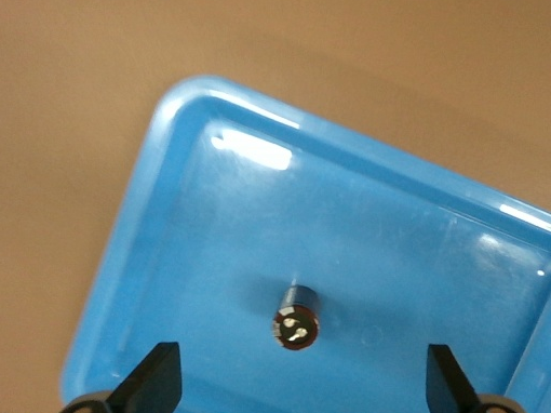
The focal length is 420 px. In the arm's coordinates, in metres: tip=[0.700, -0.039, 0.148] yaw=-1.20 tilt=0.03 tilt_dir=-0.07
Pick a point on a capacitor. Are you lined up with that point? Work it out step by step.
Capacitor: at (296, 317)
Going straight down, the gripper lands at: (313, 282)
Gap right in the image ~ -0.010 m
Gap up in the image ~ -0.011 m
Image right, in the arm's axes = (cos(yaw), sin(yaw)) = (cos(-1.20), sin(-1.20)) = (0.362, -0.932)
Image up, in the arm's axes = (-sin(yaw), cos(yaw)) = (0.932, 0.362)
Move = gap right * image right + gap up * image up = -0.010 * (0.362, -0.932) + (-0.011) * (0.932, 0.362) = (-0.014, 0.005) m
New position = tip + move = (0.700, -0.039) + (-0.014, 0.005) = (0.686, -0.034) m
Distance to move = sqrt((-0.014)**2 + 0.005**2) = 0.015 m
Lined up (within 0.02 m)? 0.015 < 0.02, so yes
